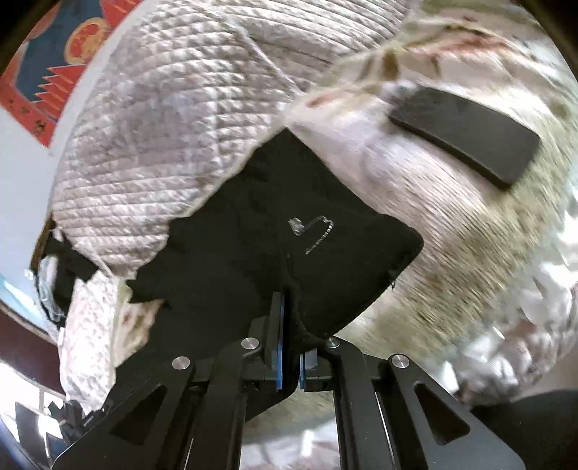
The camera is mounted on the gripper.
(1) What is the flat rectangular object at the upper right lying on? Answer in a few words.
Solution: On the patterned bedding
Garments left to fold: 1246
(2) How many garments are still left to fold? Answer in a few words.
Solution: 1246 garments
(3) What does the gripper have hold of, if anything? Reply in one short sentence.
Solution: The gripper is holding a piece of black cloth, which looks like a garment.
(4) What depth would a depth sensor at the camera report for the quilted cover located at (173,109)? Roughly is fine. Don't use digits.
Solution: Thirty-eight centimetres
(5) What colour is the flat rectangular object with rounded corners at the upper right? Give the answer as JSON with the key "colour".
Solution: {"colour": "black"}
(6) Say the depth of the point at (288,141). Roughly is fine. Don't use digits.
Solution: Thirty-two centimetres
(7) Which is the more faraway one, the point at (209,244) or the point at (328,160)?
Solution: The point at (209,244)
